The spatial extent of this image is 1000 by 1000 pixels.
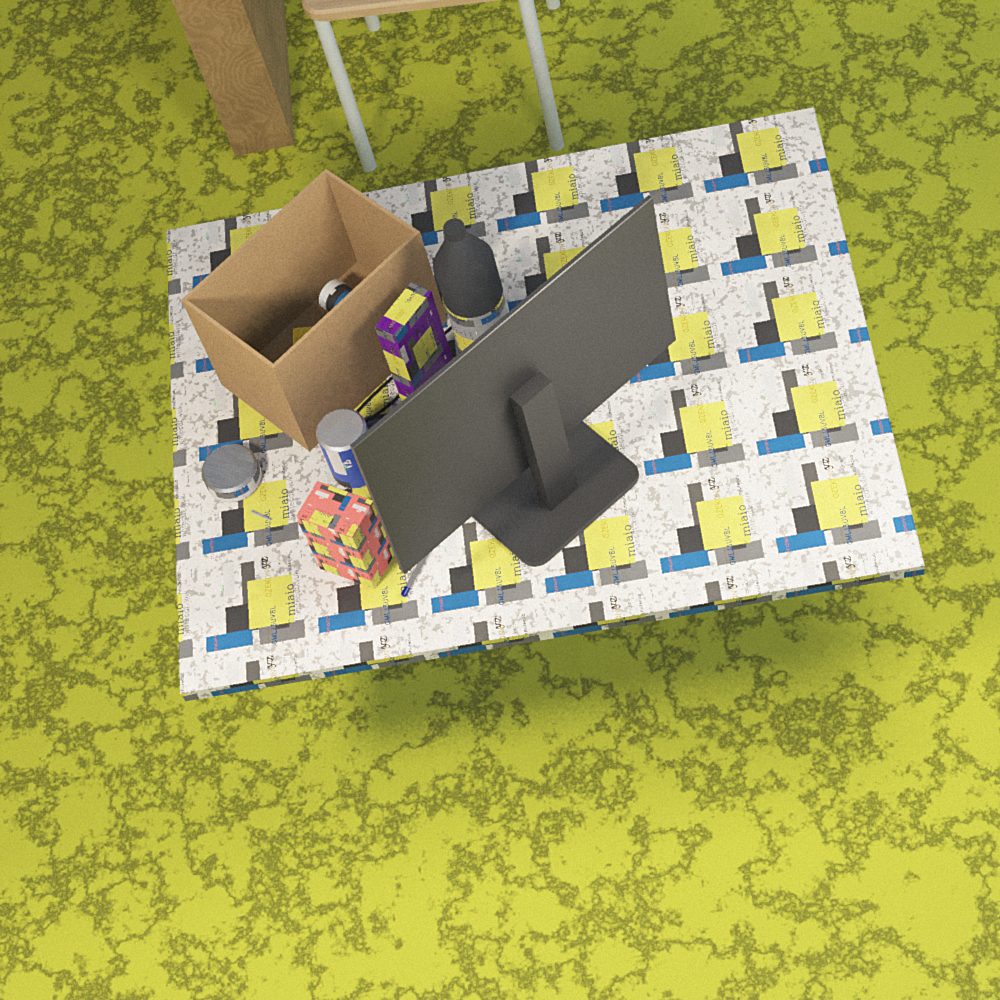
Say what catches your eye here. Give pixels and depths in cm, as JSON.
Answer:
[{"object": "box", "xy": [413, 339], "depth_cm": 320.0}, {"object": "can", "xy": [231, 473], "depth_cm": 326.9}]

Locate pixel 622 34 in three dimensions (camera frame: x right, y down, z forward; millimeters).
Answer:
(250, -950, 4524)

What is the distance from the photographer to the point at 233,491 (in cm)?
325.7

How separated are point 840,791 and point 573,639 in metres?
0.534

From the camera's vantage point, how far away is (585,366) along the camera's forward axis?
3052 mm

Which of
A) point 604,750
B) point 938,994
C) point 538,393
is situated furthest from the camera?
point 604,750

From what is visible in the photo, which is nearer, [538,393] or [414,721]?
[538,393]

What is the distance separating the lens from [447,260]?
3.118 metres

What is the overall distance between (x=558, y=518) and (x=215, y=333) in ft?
1.854

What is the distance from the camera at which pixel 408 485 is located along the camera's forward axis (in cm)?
292.2

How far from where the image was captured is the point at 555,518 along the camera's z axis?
3.167m

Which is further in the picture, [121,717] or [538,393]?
[121,717]

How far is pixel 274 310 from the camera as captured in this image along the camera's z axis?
338.9cm

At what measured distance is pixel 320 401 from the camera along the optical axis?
10.688ft

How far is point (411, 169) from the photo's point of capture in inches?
174.35

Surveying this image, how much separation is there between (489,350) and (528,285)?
564 millimetres

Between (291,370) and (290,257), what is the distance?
0.854ft

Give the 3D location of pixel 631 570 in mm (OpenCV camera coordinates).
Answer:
(185, 99, 3114)
